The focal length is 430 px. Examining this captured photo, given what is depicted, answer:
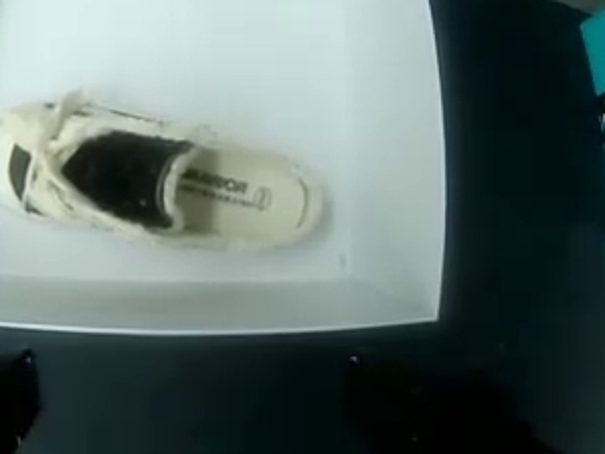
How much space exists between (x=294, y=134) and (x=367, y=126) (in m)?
0.062

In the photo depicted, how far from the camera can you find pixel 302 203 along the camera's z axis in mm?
329

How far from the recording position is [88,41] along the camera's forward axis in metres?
0.300

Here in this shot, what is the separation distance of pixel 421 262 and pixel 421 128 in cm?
7.8

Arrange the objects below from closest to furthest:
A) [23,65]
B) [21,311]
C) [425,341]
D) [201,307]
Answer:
[21,311] → [201,307] → [23,65] → [425,341]

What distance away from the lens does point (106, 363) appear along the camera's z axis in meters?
0.319

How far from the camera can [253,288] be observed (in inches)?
12.59

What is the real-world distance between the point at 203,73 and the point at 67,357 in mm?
267

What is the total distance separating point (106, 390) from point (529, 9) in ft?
2.025

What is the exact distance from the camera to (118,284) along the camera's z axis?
0.308m

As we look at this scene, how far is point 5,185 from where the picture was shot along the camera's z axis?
0.247 meters

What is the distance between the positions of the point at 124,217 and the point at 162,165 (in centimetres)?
4.0

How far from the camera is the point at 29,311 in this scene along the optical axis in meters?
0.203

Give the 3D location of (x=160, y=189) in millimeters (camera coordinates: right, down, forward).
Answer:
(-85, -23, 247)

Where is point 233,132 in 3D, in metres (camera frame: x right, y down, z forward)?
(-0.054, -0.076, 0.337)

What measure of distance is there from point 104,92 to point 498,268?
412mm

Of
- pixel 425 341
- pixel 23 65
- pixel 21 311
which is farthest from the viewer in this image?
pixel 425 341

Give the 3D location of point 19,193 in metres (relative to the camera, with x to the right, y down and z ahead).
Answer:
(-0.193, -0.022, 0.247)

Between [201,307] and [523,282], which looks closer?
[201,307]

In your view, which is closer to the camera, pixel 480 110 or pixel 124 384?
pixel 124 384

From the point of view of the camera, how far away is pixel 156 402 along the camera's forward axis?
0.332 metres

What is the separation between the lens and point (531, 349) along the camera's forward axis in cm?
43.8

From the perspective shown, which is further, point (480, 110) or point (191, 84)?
point (480, 110)
